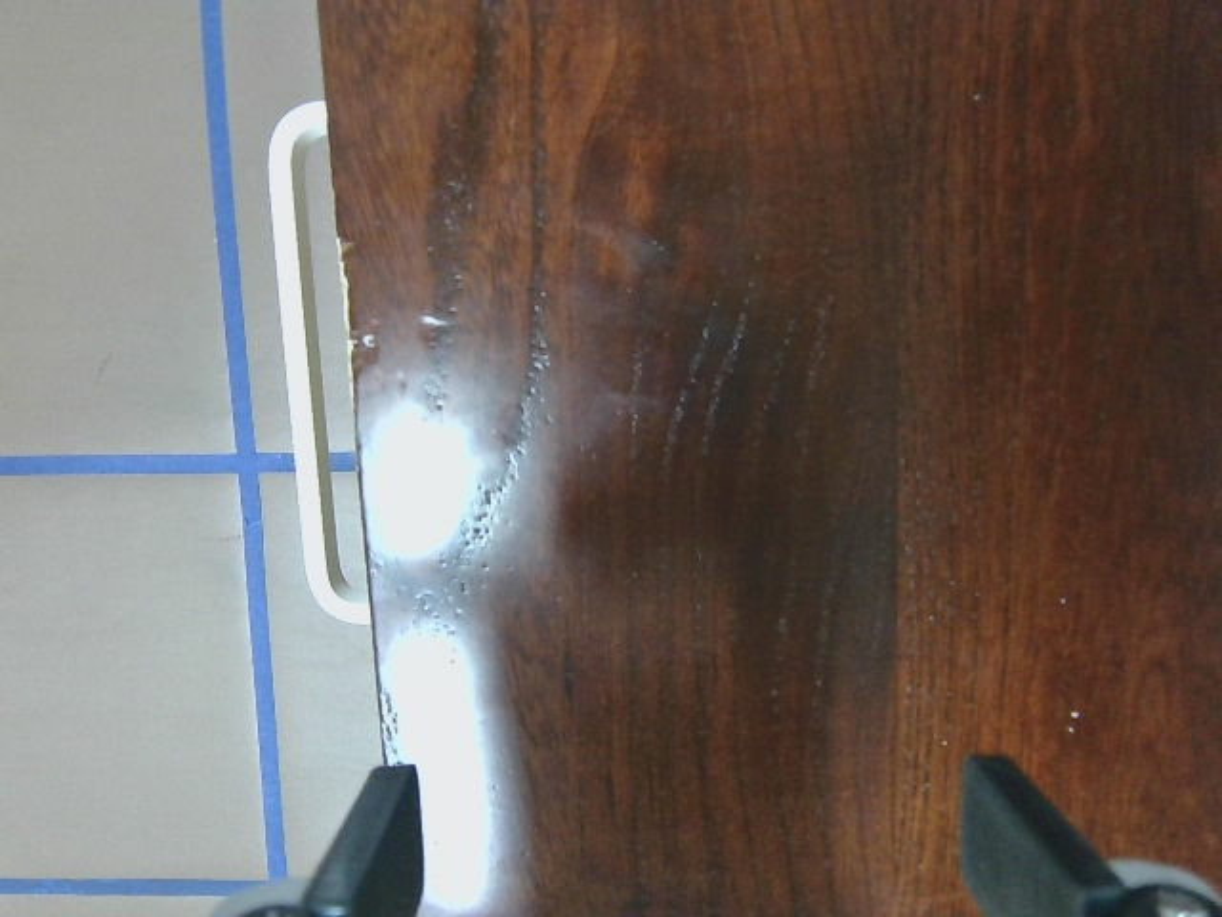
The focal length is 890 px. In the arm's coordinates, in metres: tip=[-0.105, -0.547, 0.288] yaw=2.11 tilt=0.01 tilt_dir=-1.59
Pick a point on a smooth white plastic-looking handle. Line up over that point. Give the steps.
Smooth white plastic-looking handle: pixel (302, 125)
Spot straight below the gripper: (667, 637)
Gap right in the picture ≈ -0.108 m
Gap up in the picture ≈ 0.151 m
Picture right, in the arm's axes = (cos(yaw), sin(yaw)) = (cos(2.11), sin(2.11)) = (-0.513, 0.858)
Picture up, in the arm's axes = (-sin(yaw), cos(yaw)) = (-0.858, -0.513)
Move = gap right × picture right + gap up × picture up = -0.108 × (-0.513, 0.858) + 0.151 × (-0.858, -0.513) = (-0.074, -0.170) m
Goal = tip + move = (-0.105, -0.547) + (-0.074, -0.170) = (-0.179, -0.717) m
Length of the move = √((-0.074)² + (-0.170)²) = 0.185 m
Already lined up (within 0.02 m)? 0.185 ≥ 0.02, so no
